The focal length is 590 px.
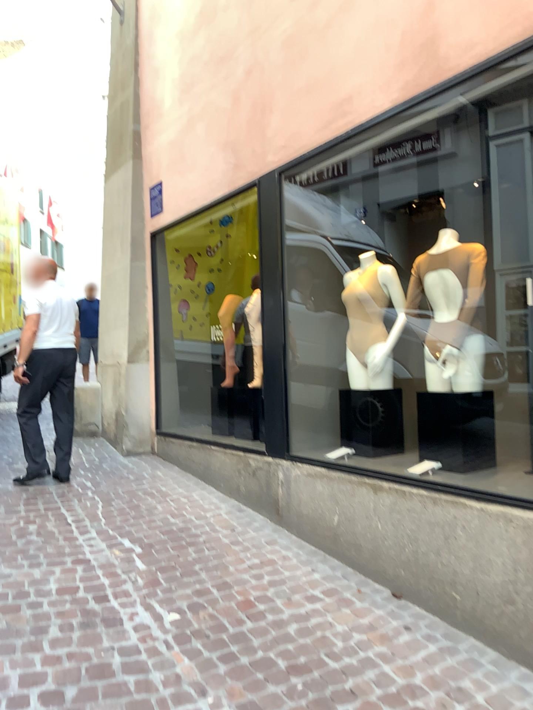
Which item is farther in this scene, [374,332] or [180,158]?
[180,158]

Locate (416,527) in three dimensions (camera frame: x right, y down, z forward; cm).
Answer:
(70, 82, 277)

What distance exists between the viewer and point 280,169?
142 inches

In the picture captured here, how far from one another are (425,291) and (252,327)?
43.9 inches

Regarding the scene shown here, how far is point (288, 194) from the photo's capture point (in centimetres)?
377

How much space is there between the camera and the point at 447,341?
297 centimetres

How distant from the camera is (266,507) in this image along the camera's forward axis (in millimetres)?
3834

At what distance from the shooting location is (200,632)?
2.50m

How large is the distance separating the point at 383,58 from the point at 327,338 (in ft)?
5.50

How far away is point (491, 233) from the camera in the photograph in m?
3.30

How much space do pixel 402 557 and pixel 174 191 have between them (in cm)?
338

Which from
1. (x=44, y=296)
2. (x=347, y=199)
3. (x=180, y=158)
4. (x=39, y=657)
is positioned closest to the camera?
(x=39, y=657)

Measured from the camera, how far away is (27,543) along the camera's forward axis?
10.8 feet

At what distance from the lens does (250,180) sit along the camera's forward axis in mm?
3943

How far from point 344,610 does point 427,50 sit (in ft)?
8.47

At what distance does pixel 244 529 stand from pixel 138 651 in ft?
4.35

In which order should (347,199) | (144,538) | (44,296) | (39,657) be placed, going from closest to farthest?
(39,657), (144,538), (347,199), (44,296)

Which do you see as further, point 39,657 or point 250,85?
point 250,85

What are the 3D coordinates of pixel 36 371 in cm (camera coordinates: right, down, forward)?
(-168, 14, 429)

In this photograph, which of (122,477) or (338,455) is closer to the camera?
(338,455)

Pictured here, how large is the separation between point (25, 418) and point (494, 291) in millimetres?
3312

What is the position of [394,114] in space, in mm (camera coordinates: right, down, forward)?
(618, -1169, 2879)

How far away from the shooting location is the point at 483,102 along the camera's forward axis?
2.79m
